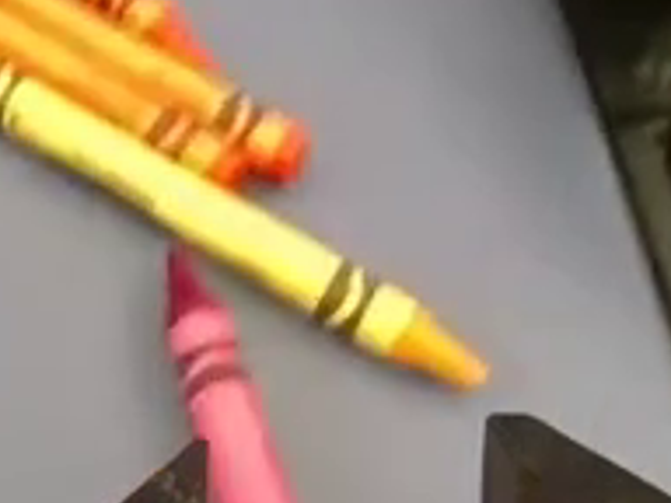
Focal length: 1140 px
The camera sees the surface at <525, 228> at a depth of 7.1 inches.
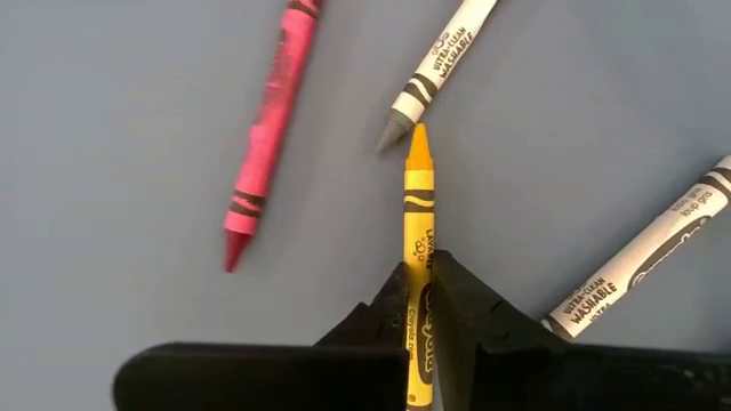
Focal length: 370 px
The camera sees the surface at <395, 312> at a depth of 2.7 inches.
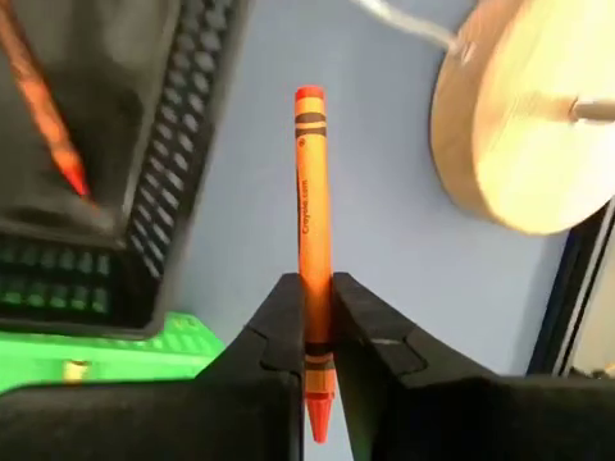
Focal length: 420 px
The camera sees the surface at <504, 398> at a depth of 1.5 inches.
